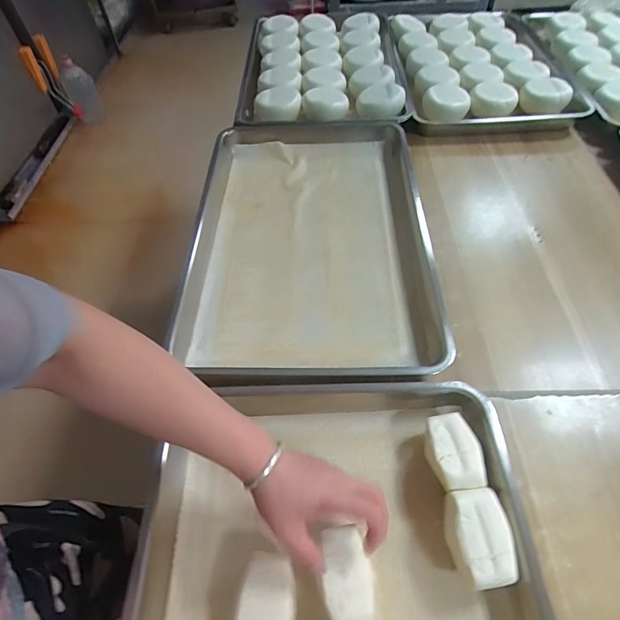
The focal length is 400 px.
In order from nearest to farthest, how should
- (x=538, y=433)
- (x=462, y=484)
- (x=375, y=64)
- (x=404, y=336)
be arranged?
1. (x=462, y=484)
2. (x=538, y=433)
3. (x=404, y=336)
4. (x=375, y=64)

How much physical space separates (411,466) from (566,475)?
0.188m

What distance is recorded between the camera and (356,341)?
59.8 centimetres

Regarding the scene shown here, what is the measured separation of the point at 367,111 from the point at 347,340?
22.90 inches

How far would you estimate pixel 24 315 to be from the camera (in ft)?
0.882

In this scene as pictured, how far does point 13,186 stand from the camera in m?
2.054

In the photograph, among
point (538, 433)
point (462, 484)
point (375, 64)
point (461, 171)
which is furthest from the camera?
point (375, 64)

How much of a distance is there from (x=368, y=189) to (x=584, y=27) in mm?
881

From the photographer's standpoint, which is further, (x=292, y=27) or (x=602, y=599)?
(x=292, y=27)

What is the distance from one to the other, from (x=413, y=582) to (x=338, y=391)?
0.214 metres

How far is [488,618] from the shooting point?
0.392m

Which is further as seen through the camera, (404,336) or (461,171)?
(461,171)

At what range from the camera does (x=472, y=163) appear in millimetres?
865

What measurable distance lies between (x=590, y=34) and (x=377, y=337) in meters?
1.115

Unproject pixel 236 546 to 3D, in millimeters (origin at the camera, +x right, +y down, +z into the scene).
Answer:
(-82, 264, 442)

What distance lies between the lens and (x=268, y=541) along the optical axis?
1.463 ft

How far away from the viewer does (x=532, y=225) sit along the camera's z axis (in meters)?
0.732

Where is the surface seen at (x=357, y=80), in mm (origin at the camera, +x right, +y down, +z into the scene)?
(121, -582, 1005)

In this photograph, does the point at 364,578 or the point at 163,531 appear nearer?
the point at 364,578

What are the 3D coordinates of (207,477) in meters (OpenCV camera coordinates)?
(-0.121, 0.199, 0.471)

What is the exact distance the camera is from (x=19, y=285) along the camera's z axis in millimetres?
279

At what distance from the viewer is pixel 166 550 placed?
0.440 metres

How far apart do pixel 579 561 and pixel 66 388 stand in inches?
21.33
